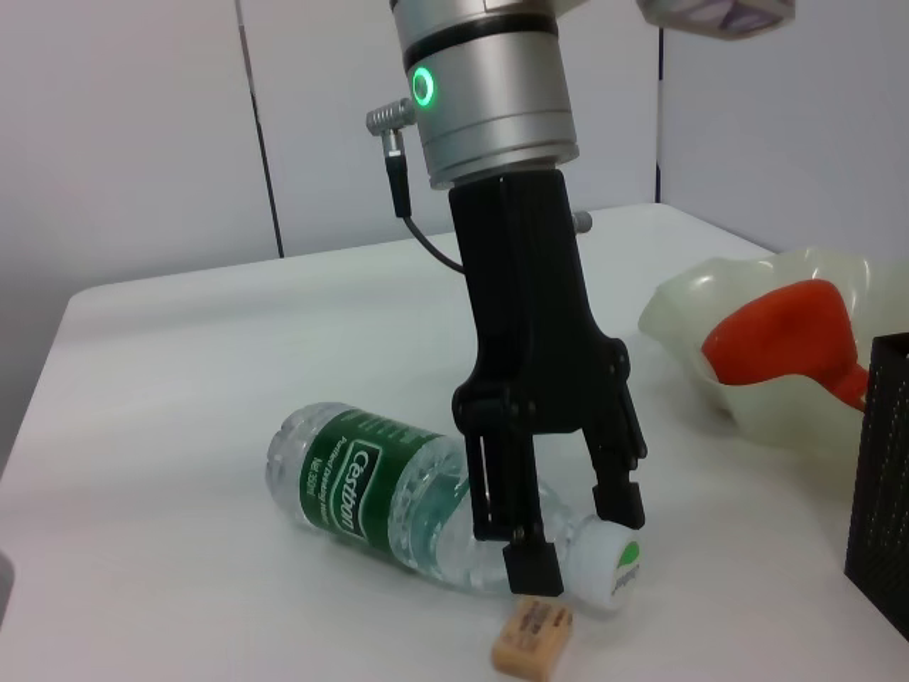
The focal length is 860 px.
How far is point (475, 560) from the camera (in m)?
0.353
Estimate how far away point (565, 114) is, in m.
0.294
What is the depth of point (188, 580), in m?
0.399
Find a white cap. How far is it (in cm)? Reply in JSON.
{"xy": [614, 564], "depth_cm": 33.0}
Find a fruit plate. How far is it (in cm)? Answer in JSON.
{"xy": [796, 415], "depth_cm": 43.1}
